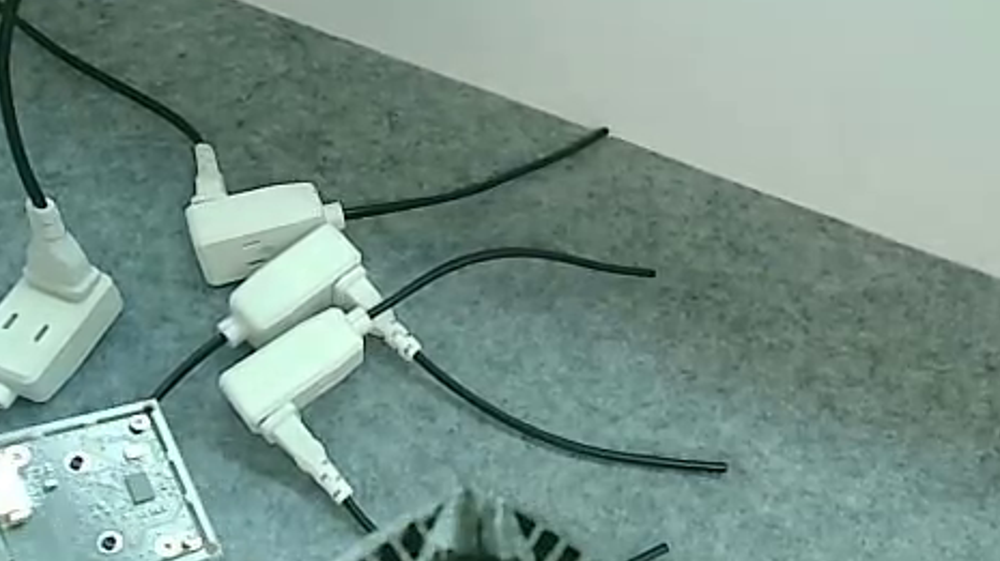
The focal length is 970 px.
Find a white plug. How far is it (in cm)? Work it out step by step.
Pixel: (59, 308)
Edge pixels: (12, 403), (79, 247)
Size in the image = √((79 - 12)² + (403 - 247)²) = 170 px
Physical size ≈ 5.9 cm
Depth = focal length × physical size / size in the image = 970 × 5.9 / 170 = 33.7 cm
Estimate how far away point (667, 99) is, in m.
0.414
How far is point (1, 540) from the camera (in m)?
0.190
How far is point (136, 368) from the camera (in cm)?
35.7
